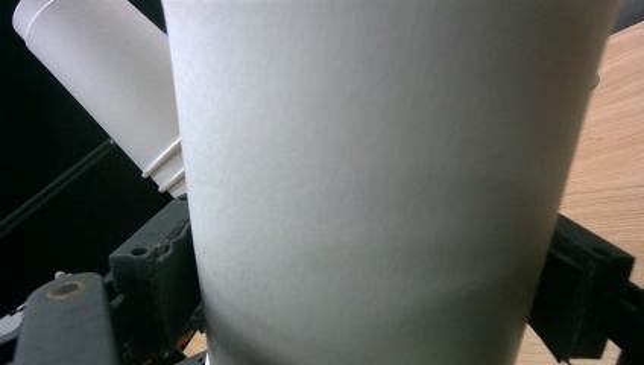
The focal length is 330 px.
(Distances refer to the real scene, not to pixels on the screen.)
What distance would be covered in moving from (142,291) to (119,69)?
183 millimetres

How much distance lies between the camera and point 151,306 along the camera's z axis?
0.065m

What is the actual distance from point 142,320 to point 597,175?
0.321 metres

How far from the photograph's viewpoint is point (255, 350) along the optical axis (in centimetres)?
6.4

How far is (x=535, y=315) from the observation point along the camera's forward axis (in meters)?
0.076

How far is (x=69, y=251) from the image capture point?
115.6 centimetres

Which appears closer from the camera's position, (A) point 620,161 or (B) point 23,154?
(A) point 620,161

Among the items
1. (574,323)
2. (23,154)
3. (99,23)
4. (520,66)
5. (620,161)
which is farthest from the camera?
(23,154)

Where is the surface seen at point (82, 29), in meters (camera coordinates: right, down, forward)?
(-0.141, -0.090, 0.193)

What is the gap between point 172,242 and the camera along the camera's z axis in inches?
2.75

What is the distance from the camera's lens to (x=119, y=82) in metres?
0.199

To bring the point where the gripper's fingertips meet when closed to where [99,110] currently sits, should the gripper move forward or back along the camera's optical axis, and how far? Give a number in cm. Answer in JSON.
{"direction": "forward", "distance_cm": 9.7}

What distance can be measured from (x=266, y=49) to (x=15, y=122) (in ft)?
4.824

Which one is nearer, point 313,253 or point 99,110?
point 313,253

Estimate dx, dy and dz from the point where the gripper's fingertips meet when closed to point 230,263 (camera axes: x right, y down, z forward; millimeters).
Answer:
(-26, 8, -52)

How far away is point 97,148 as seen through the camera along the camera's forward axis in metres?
1.228

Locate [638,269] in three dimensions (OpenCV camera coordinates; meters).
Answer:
(0.190, 0.053, 0.197)

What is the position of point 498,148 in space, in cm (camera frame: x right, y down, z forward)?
(2.6, -0.5, 4.7)

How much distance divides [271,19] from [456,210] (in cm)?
3.8

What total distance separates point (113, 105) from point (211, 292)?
187 millimetres

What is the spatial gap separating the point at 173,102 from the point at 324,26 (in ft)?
0.620

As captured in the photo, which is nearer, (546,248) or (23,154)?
(546,248)

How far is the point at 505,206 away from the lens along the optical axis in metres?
0.051

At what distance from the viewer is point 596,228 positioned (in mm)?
231

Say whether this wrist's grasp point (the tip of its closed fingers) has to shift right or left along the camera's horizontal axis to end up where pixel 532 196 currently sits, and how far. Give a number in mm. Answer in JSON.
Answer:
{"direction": "right", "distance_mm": 25}

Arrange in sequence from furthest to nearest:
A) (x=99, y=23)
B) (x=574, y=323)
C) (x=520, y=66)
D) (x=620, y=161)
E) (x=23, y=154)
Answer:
(x=23, y=154) > (x=620, y=161) > (x=99, y=23) > (x=574, y=323) > (x=520, y=66)

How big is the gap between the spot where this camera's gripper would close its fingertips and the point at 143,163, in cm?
16.0
